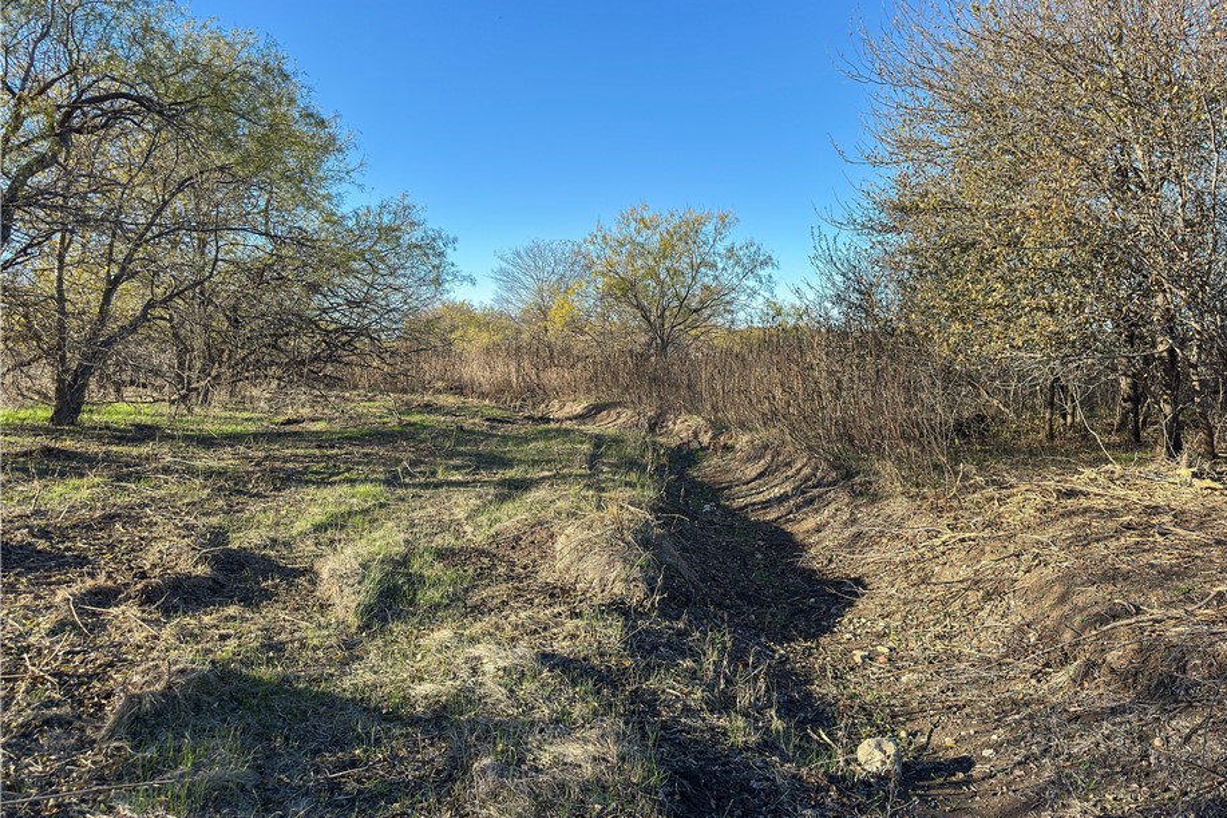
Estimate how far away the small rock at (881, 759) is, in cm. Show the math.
Endpoints: (855, 757), (901, 757)
Physical size ≈ 22.0 cm
Apparent size = 901 − 855 = 46 px
Focal length ≈ 670 px
Distance = focal length × physical size / apparent size = 670 × 22.0 / 46 = 320.4 cm
